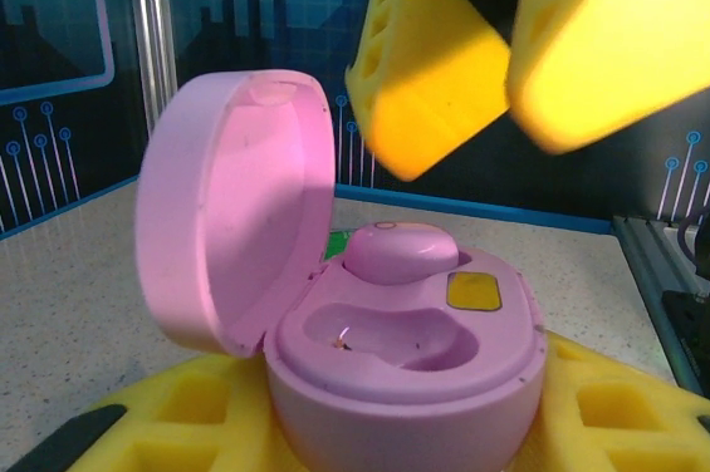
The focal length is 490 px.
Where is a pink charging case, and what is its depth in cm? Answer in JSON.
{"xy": [404, 345], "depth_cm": 7.1}
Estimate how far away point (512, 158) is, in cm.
72.0
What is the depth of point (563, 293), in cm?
50.8
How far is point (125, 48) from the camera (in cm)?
74.1
